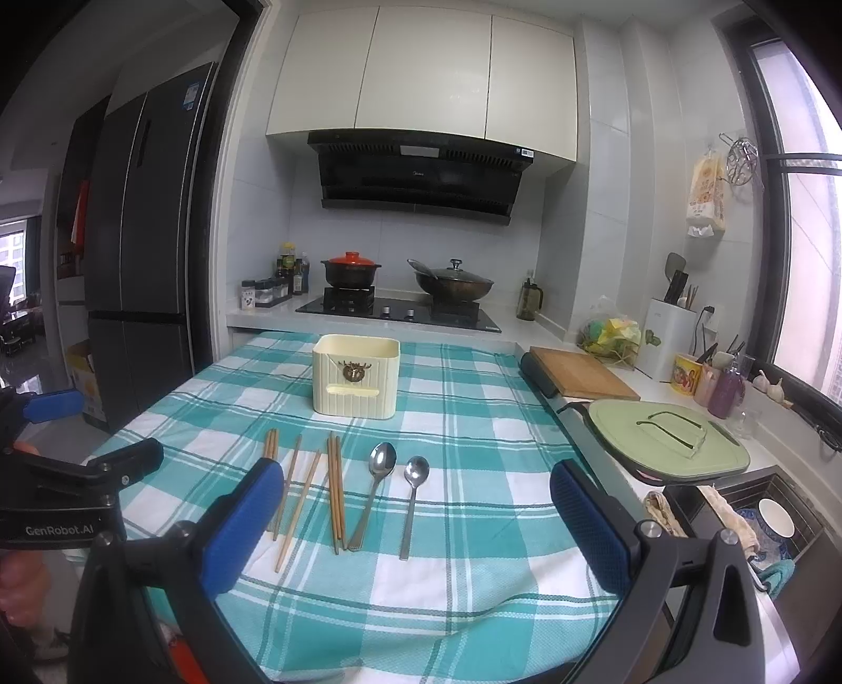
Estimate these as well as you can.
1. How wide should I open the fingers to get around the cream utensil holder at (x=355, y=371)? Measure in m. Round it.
approximately 0.15 meters
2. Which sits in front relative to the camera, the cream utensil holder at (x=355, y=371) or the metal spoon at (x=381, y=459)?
the metal spoon
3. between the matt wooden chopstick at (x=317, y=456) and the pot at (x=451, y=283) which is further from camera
the pot
